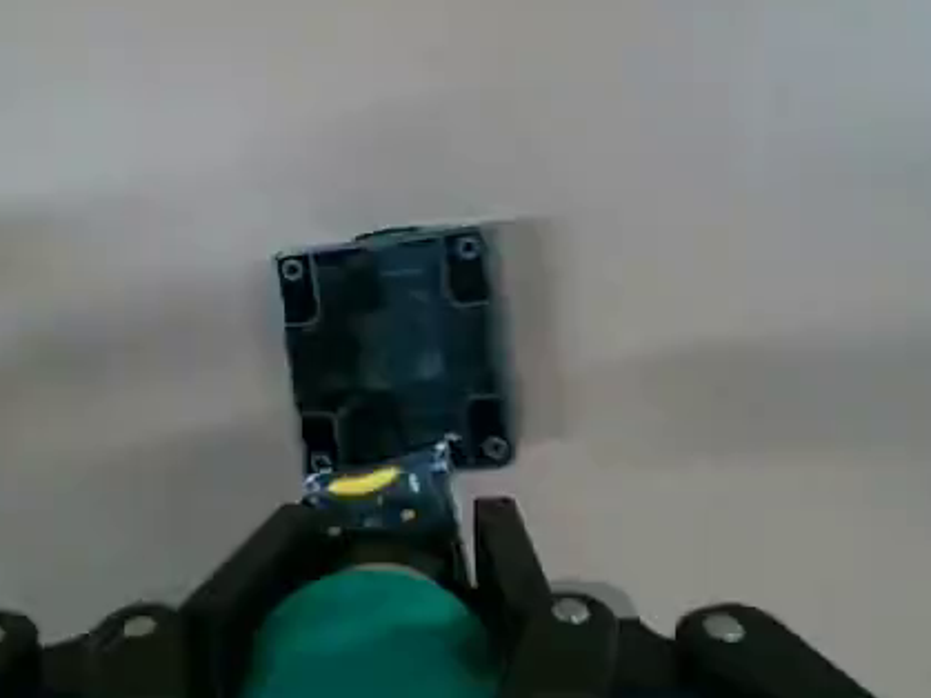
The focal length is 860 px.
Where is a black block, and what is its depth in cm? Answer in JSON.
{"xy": [394, 338], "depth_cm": 27.4}
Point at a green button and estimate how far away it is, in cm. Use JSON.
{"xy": [376, 650], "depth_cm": 11.6}
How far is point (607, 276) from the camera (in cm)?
29.5
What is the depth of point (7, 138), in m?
0.33
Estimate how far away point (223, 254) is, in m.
0.32
